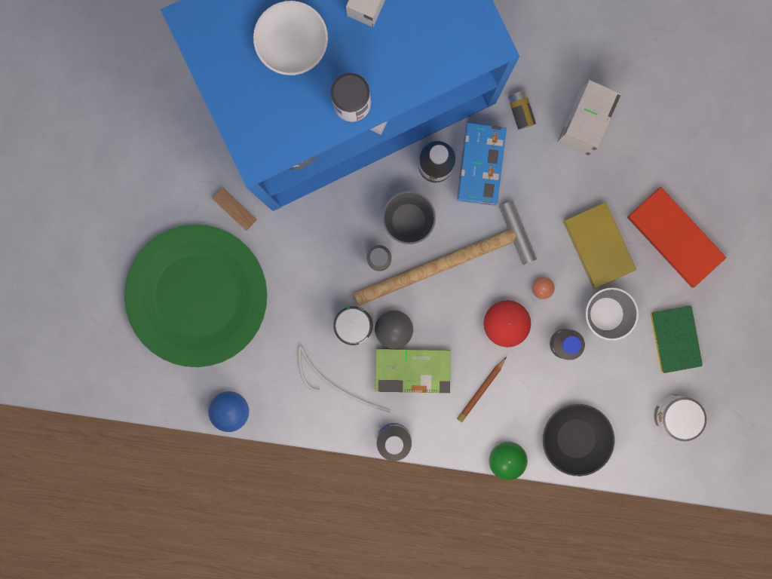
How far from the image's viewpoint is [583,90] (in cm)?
312.1

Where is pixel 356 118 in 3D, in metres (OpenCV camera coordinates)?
(-0.042, -0.238, 2.613)

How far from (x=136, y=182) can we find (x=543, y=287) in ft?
2.385

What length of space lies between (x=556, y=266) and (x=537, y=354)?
157 mm

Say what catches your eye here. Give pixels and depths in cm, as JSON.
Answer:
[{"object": "bottle", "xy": [378, 258], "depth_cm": 313.6}, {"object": "box", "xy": [676, 237], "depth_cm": 321.7}]

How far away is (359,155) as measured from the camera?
3.236 m

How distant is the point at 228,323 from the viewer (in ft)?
10.642

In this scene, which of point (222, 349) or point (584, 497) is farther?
point (584, 497)

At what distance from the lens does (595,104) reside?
309.2cm

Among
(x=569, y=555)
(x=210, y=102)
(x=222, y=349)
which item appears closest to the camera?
(x=210, y=102)

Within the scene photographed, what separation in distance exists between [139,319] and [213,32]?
737 millimetres

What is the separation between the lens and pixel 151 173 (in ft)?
10.669

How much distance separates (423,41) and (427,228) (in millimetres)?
597

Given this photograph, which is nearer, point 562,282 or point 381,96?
point 381,96

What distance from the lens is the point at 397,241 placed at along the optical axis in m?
3.153

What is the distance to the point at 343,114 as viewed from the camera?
2.577 m

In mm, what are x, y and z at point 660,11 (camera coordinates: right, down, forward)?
(478, -483, 3254)

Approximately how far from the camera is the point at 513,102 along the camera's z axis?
10.578 ft
